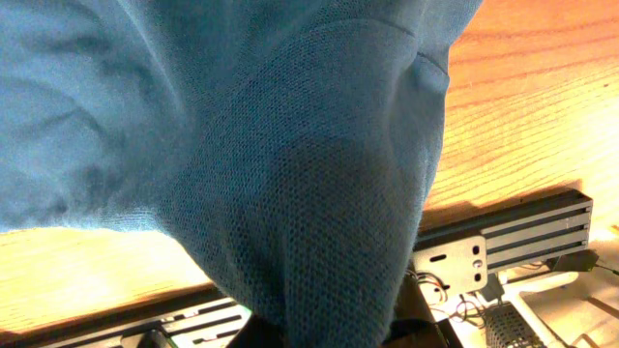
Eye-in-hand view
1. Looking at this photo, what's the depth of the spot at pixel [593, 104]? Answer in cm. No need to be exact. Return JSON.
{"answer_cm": 26}
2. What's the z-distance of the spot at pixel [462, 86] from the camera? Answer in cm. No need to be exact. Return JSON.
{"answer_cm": 25}
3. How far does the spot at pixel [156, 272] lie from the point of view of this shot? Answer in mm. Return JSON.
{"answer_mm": 313}
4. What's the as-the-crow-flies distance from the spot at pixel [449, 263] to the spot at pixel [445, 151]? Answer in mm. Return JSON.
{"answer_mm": 104}
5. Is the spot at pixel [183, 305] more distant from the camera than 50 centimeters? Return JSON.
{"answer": false}
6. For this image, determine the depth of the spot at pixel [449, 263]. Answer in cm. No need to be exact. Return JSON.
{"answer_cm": 29}
